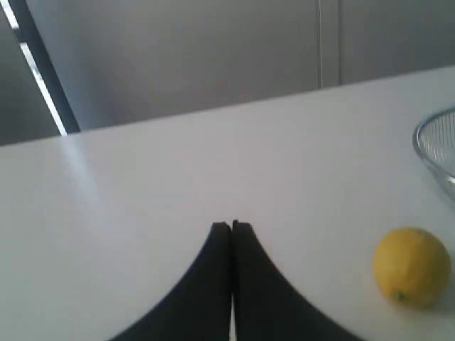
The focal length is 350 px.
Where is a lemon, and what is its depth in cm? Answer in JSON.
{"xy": [412, 266], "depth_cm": 26.2}
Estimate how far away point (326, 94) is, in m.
0.725
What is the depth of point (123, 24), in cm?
91.6
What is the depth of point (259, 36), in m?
0.942
